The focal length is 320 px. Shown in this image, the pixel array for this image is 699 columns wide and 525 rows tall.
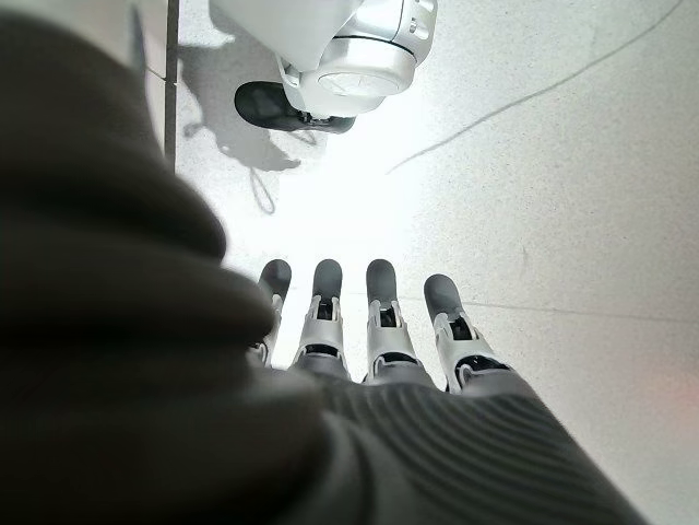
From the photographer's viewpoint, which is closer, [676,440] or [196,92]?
[196,92]

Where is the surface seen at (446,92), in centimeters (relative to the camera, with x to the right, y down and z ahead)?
(18.4, -25.8, 48.5)

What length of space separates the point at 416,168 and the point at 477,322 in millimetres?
286

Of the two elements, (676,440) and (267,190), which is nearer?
(267,190)

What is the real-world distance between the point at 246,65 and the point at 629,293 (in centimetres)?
75.3

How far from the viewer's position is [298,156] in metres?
0.487

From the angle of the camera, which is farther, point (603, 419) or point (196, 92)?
point (603, 419)

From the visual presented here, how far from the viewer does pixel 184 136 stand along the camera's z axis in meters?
0.460

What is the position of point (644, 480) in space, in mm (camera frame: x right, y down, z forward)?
(705, 473, 682)

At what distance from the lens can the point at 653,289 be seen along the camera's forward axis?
585 millimetres

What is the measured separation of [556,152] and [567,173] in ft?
0.131

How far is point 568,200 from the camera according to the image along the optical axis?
1.753 ft

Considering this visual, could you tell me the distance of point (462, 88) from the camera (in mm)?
485

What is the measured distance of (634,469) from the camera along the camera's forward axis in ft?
2.200

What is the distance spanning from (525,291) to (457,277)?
129 millimetres

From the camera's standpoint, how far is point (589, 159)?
523 millimetres

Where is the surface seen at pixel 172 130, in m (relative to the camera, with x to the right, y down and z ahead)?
(-0.206, -0.183, 0.442)

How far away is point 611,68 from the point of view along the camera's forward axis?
496mm

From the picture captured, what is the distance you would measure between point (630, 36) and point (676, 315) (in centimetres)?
50.6

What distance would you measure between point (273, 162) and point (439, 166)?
0.257m

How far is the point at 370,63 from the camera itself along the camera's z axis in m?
0.225
